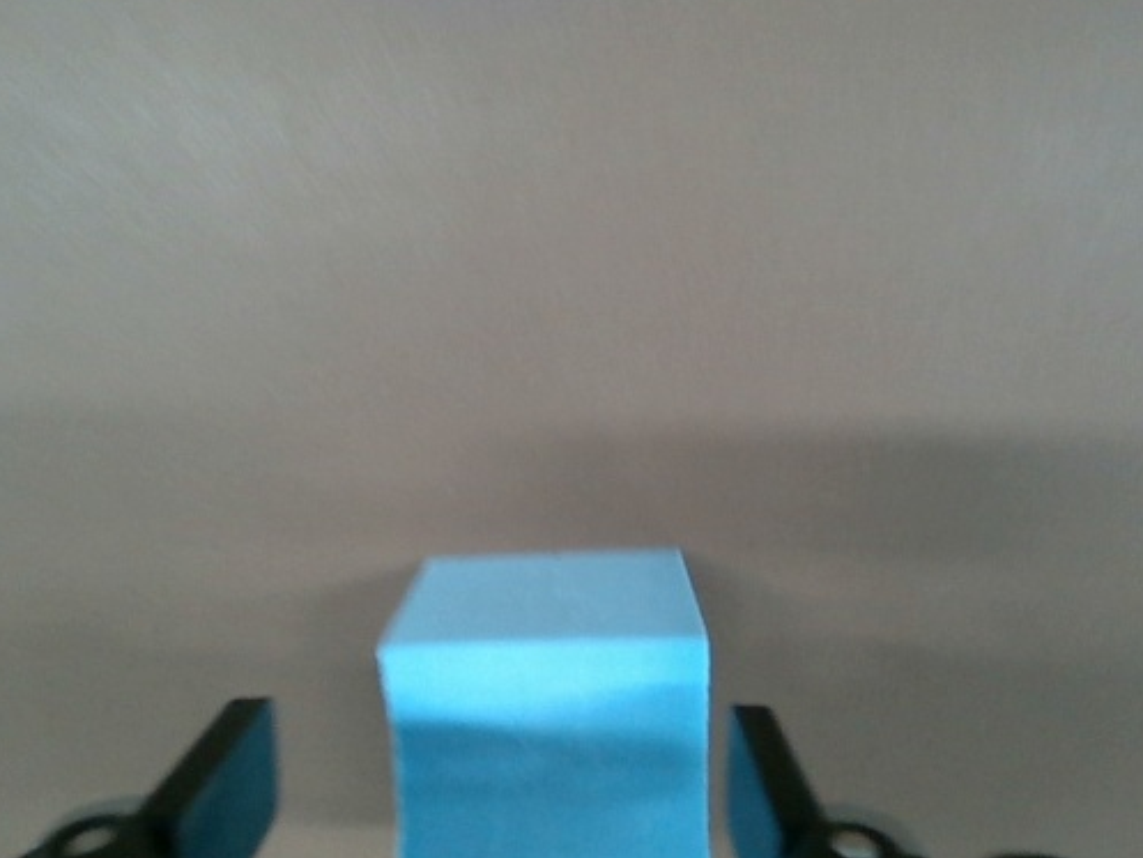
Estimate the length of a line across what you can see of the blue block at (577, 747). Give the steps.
Actual size ≈ 5.5 cm
Edge pixels: (395, 754), (708, 743)
Size in pixels = √((708 − 395)² + (754 − 743)²) = 313 px
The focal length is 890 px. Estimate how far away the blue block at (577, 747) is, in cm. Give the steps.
Depth = focal length × actual size / size in pixels = 890 × 5.5 / 313 = 15.6 cm
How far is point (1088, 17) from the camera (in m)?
0.206
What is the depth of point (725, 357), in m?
0.216
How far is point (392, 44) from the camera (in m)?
0.208
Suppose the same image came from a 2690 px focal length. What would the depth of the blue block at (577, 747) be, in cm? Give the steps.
Depth = focal length × actual size / size in pixels = 2690 × 5.5 / 313 = 47.3 cm
